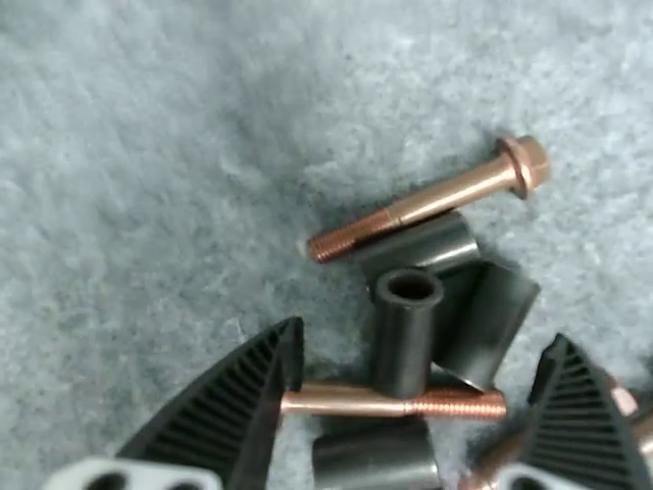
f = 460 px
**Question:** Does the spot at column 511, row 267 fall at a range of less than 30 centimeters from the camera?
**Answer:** yes

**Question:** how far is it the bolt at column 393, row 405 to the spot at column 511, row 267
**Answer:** 5.4 centimeters

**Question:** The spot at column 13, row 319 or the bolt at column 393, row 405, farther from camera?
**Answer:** the spot at column 13, row 319

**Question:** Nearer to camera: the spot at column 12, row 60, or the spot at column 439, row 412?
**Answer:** the spot at column 439, row 412

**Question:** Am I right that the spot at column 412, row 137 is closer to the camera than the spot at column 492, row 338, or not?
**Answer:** no

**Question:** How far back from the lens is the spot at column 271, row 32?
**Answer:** 15.5 centimeters

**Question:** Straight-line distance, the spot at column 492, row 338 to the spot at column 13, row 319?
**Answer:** 15.2 centimeters

